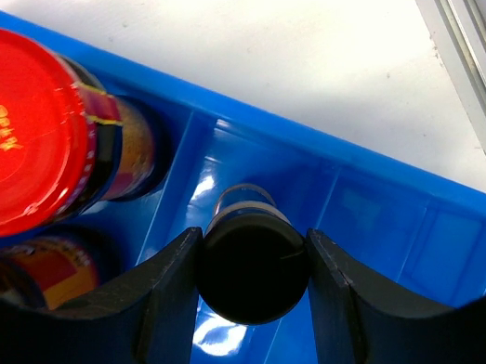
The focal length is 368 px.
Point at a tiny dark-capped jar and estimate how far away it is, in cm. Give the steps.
Position in the image: (251, 275)
Edges: (196, 263), (308, 263)
Apparent size = 308 - 196 = 112 px
Real size ≈ 3.8 cm
Distance from the camera = focal length * real size / apparent size = 368 * 3.8 / 112 = 12.5 cm
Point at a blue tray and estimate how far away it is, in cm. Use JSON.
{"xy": [405, 187], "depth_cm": 17.3}
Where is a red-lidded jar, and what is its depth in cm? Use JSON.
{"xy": [20, 130], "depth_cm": 11.1}
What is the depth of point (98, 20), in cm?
24.6
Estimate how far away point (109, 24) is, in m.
0.246
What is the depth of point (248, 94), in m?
0.250
